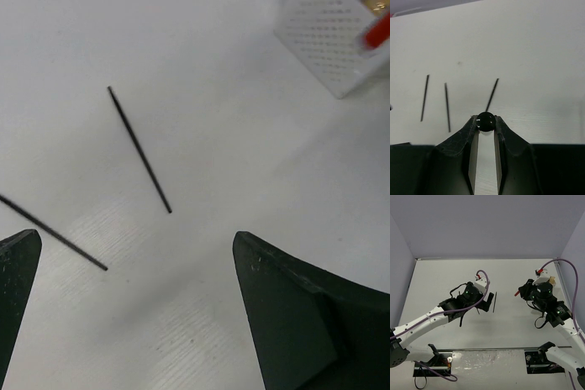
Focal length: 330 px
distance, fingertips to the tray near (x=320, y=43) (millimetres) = 335
